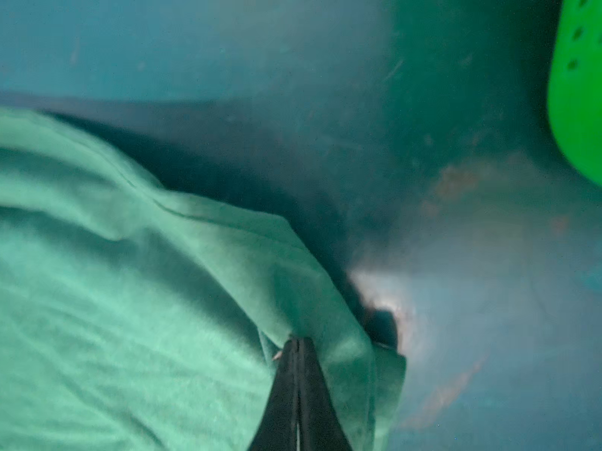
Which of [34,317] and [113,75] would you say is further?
[34,317]

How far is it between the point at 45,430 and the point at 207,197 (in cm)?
18.3

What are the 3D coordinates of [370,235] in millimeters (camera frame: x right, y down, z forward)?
(29, 4, 110)

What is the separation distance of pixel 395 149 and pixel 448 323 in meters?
0.075

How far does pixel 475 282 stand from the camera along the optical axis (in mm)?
110

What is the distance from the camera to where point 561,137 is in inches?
3.26

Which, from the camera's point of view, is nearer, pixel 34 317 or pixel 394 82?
pixel 394 82

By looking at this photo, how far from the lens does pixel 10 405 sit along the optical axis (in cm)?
15.8

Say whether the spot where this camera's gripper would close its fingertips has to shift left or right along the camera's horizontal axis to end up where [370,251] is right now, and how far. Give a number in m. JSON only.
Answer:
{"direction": "right", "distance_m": 0.034}

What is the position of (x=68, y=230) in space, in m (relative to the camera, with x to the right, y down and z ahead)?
(-0.112, 0.002, 0.118)

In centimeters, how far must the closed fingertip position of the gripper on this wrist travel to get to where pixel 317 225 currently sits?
4.9

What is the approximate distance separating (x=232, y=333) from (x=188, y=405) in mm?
54

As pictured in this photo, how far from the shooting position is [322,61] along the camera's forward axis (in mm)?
94

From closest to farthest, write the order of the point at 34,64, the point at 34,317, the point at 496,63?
1. the point at 496,63
2. the point at 34,64
3. the point at 34,317

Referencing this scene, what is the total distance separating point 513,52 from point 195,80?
0.118m

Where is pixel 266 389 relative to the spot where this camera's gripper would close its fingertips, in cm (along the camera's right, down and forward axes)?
(-1.3, 3.0, 3.1)

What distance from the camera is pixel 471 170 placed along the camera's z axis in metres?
0.098

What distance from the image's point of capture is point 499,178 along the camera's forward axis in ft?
0.319

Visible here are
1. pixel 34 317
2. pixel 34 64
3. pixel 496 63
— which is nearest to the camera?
pixel 496 63

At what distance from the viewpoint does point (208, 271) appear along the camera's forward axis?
0.116 m

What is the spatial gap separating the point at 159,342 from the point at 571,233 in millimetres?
182

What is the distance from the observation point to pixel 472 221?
0.103 meters

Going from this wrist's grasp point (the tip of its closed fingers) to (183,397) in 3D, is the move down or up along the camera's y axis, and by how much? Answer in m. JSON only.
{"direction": "down", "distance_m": 0.040}

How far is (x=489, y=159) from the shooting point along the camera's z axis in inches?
3.78

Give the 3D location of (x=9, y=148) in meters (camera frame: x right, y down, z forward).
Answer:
(-0.143, -0.035, 0.118)

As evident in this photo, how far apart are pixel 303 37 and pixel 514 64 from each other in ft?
0.244
